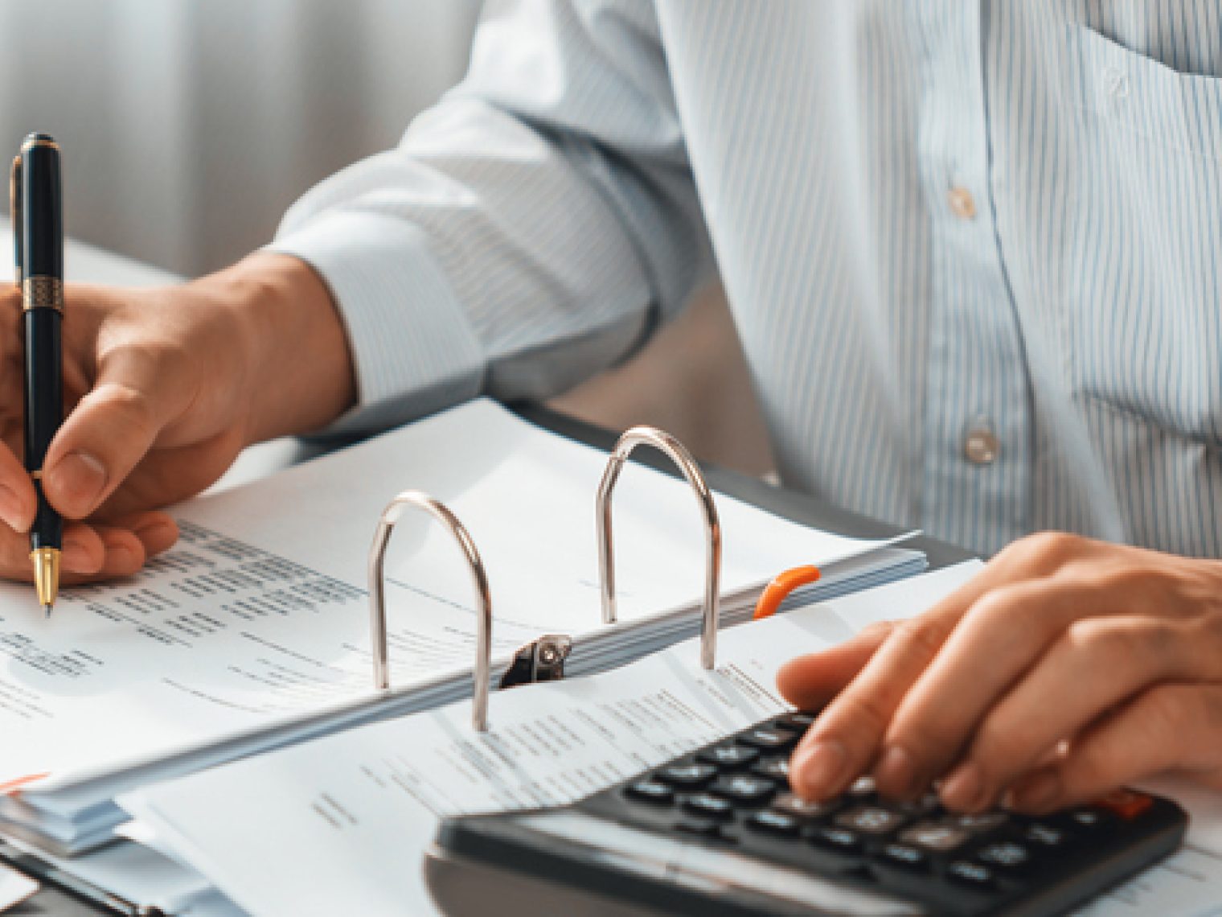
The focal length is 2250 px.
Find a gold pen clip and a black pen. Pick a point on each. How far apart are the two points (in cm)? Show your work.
Gold pen clip: at (16, 215), depth ≈ 65.4 cm
Black pen: at (39, 331), depth ≈ 63.2 cm
Offset in the image plane ≈ 3.7 cm
Depth offset = 65.4 - 63.2 = 2.2 cm
Straight-line distance = √(offset in the image plane² + depth offset²) = √(3.7² + 2.2²) = 4.3 cm
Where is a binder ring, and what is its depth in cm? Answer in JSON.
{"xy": [474, 578], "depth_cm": 49.8}
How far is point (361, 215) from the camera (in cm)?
78.4
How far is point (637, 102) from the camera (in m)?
0.844
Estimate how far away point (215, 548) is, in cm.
62.5
